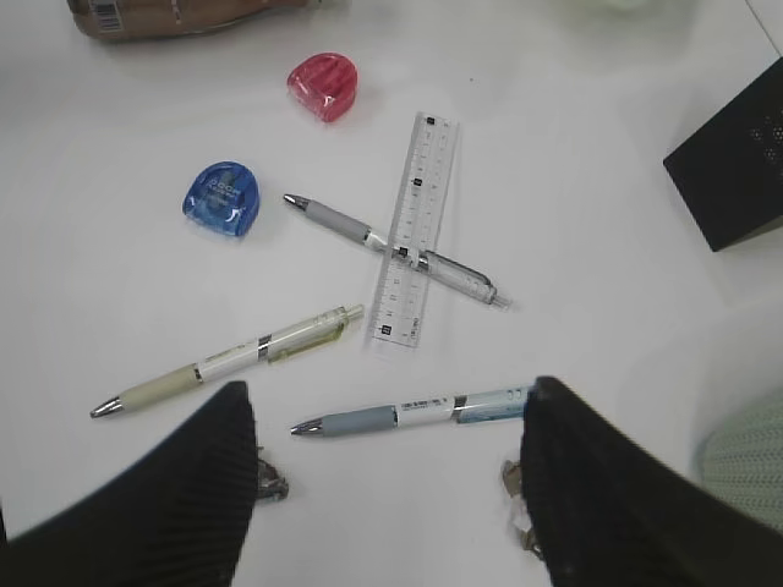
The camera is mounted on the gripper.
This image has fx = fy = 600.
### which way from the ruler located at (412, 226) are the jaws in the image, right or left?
left

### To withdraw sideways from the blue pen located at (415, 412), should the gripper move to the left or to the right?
left

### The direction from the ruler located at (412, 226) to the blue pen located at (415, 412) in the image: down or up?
down

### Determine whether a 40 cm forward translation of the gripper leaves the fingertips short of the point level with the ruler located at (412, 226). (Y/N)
N

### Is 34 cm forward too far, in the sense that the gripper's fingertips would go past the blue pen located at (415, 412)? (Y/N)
Y

